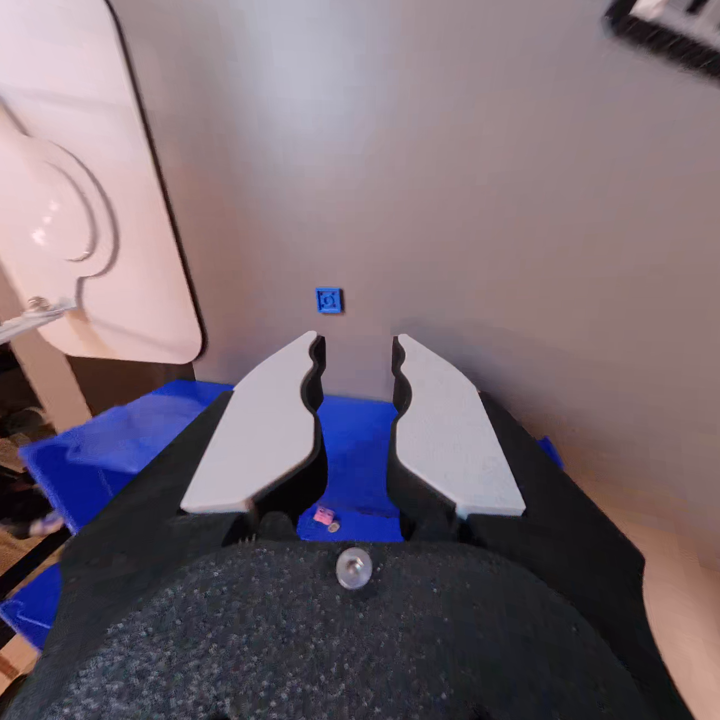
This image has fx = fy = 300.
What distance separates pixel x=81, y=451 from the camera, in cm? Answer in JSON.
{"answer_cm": 16.6}
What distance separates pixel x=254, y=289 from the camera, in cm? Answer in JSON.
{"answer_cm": 21.0}
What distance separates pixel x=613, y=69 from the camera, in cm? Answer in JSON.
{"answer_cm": 12.8}
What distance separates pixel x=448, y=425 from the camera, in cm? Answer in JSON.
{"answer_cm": 8.2}
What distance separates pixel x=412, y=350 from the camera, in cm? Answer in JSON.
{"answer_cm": 11.3}
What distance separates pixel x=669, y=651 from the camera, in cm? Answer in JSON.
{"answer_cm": 27.9}
